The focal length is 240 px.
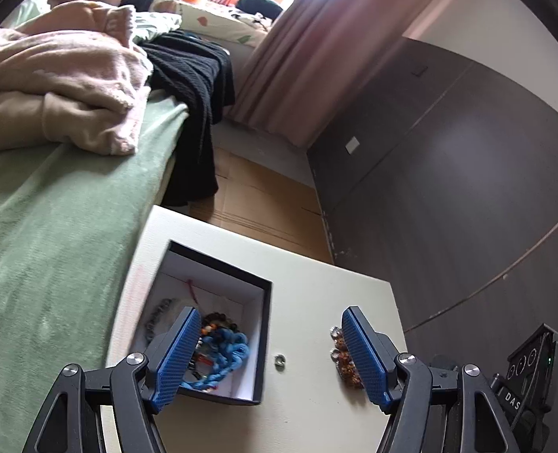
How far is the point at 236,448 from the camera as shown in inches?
5.80

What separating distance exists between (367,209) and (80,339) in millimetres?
1078

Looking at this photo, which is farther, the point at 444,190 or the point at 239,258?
the point at 444,190

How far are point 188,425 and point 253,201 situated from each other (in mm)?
992

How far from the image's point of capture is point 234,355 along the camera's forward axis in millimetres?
186

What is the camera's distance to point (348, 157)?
1.284 m

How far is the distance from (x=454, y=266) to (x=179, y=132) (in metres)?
0.836

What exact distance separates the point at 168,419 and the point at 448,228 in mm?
847

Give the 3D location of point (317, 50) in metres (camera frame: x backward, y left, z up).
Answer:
(-1.141, -0.231, 1.035)

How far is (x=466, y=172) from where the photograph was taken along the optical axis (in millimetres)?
639

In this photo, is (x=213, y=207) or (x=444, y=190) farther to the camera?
(x=213, y=207)

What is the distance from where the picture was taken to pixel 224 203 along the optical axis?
0.991 metres

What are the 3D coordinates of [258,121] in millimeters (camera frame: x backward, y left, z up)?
(-1471, 129, 681)

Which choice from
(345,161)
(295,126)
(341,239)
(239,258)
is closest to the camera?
(239,258)

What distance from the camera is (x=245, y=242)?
1.033ft

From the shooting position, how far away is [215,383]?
16.2 centimetres

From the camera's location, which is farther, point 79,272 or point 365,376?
point 79,272

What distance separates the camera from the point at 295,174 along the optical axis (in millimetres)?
1464

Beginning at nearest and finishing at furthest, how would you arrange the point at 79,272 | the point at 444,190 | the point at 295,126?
the point at 79,272
the point at 444,190
the point at 295,126

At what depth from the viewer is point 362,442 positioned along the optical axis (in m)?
0.201

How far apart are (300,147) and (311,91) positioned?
0.423m

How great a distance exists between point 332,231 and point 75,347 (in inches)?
46.12

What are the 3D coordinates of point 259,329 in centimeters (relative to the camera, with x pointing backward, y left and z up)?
(-19.7, 1.6, -8.9)
